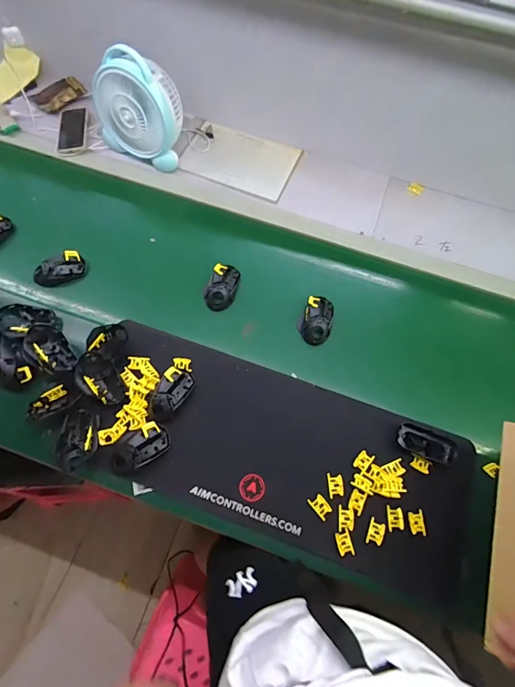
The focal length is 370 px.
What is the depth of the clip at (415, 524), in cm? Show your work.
Edge pixels: (419, 509), (424, 536)
Physical size parallel to the image plane ≈ 5.2 cm
Apparent size = √((424 - 419)² + (536 - 509)²) = 27 px
Depth = focal length · physical size / apparent size = 370 · 5.2 / 27 = 71.3 cm
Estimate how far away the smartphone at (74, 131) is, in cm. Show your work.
Edge pixels: (74, 108), (71, 154)
Physical size parallel to the image plane ≈ 12.8 cm
Apparent size = √((74 - 71)² + (154 - 108)²) = 46 px
Depth = focal length · physical size / apparent size = 370 · 12.8 / 46 = 103.0 cm
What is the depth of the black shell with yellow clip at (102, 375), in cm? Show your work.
Edge pixels: (99, 353), (99, 402)
Physical size parallel to the image plane ≈ 10.0 cm
Apparent size = 402 - 353 = 49 px
Depth = focal length · physical size / apparent size = 370 · 10.0 / 49 = 75.5 cm
